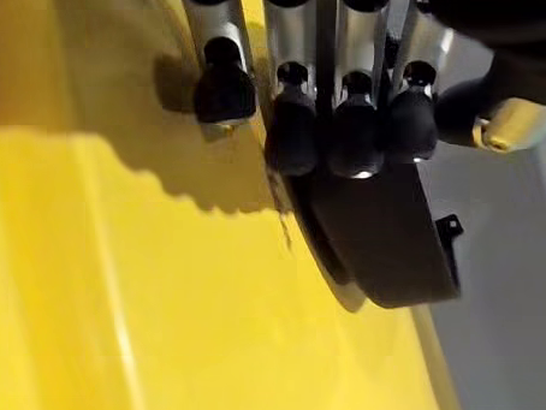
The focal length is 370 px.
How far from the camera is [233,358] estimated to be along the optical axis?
8.4cm

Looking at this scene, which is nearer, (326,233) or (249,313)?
(249,313)

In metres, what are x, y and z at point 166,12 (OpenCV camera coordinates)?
(-0.029, -0.053, 0.109)

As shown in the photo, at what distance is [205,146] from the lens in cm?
10.7

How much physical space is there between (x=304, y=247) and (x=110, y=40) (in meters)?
0.086

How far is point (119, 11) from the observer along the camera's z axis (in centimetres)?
9.5

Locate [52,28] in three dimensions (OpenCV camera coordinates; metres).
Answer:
(-0.041, -0.033, 0.077)

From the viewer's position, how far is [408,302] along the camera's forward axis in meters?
0.167

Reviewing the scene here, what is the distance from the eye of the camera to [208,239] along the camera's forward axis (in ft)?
0.299

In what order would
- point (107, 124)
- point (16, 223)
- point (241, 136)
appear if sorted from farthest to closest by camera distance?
1. point (241, 136)
2. point (107, 124)
3. point (16, 223)

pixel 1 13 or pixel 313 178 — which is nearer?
pixel 1 13

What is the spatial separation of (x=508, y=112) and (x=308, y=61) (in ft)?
0.156

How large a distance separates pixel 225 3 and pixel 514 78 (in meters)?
0.064

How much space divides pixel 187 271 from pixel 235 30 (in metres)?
0.058

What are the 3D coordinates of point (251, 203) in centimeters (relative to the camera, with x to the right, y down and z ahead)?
(-0.6, 0.0, 11.7)

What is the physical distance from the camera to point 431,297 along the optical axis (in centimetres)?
16.1

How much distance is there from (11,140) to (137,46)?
0.044 meters

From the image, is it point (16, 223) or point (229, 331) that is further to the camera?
point (229, 331)

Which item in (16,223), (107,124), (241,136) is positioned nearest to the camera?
(16,223)

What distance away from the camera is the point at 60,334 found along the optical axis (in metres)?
0.049

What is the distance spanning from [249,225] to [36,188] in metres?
0.057

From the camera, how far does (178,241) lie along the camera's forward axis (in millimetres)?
79

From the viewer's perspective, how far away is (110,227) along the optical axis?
0.065m
